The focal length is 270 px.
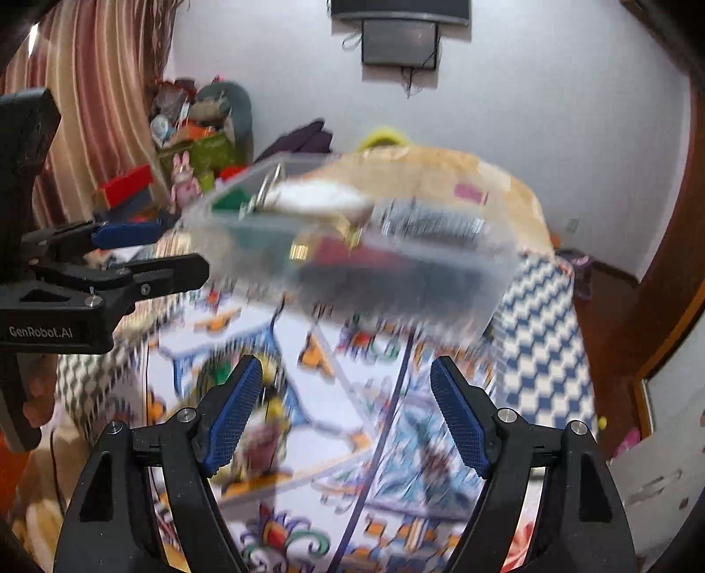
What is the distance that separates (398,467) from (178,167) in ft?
3.986

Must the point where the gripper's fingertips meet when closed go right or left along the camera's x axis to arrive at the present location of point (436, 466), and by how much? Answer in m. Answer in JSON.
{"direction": "right", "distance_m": 0.051}

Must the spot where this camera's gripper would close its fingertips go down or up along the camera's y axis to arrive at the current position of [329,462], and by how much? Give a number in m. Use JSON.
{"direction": "down", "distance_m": 0.057}

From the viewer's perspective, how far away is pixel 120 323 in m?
0.207

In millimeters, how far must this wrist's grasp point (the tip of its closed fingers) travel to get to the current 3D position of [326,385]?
46

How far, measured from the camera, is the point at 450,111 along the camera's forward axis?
3.811 feet

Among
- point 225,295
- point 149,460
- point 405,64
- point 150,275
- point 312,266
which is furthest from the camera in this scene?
point 405,64

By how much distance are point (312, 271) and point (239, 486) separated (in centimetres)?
14.9

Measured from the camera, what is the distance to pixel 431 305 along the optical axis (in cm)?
17.3

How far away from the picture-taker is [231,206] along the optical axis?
8.30 inches

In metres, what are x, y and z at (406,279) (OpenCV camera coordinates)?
(0.038, -0.008, 0.165)

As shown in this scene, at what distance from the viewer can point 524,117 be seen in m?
1.007

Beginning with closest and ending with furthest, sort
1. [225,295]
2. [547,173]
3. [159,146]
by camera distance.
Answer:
[225,295] < [547,173] < [159,146]

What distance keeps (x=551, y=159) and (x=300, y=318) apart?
170.3 centimetres

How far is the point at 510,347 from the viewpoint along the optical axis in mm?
180

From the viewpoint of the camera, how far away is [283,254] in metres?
0.190

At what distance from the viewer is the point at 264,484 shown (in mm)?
118

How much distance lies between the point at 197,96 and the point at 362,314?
6.807 feet

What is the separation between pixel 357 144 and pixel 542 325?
156.6 centimetres

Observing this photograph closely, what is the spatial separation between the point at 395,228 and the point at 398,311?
5.8cm

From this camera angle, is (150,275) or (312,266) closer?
(150,275)

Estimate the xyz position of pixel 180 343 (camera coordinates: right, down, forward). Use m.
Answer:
(-0.134, 0.042, 0.192)

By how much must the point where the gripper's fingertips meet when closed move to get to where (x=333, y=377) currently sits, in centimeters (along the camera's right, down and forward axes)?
(-0.8, 1.9, 4.2)

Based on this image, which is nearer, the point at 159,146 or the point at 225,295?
the point at 225,295

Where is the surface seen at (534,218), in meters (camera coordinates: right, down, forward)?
(0.542, -0.210, 0.619)

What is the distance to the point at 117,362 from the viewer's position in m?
0.174

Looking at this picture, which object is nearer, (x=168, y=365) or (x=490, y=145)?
(x=168, y=365)
